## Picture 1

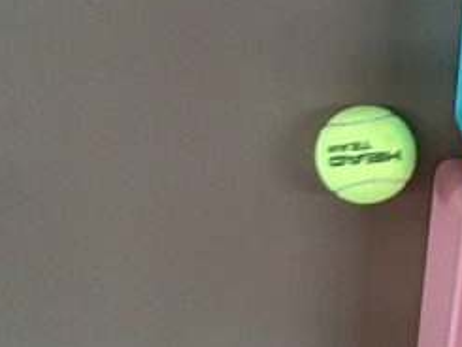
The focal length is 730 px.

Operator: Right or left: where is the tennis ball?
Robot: right
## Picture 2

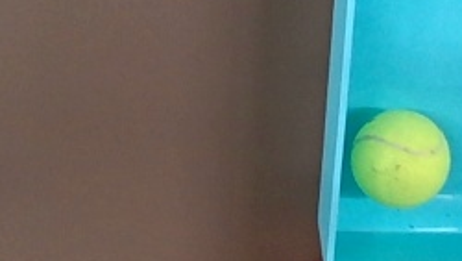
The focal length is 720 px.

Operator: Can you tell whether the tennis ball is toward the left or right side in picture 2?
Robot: right
